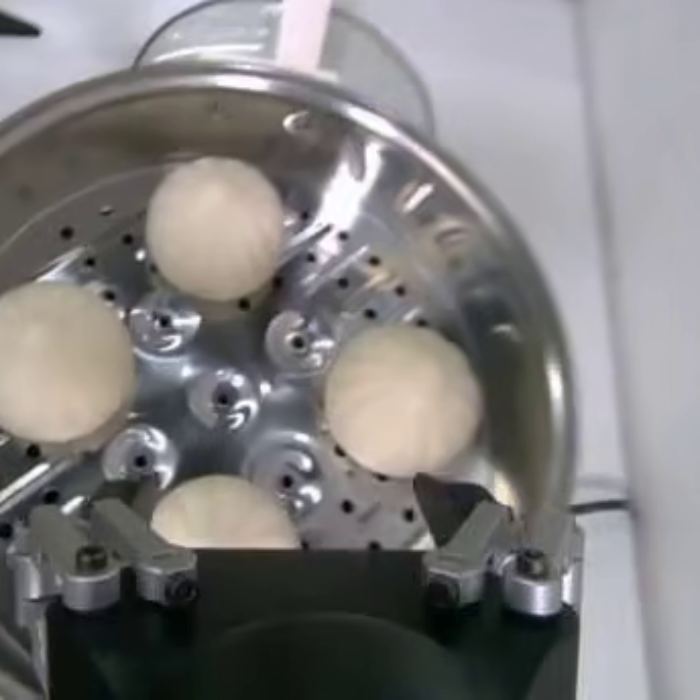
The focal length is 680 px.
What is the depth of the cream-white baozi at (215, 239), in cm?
34.7
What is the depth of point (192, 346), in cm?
35.1
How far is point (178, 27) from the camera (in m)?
0.65
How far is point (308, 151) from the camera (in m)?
0.37
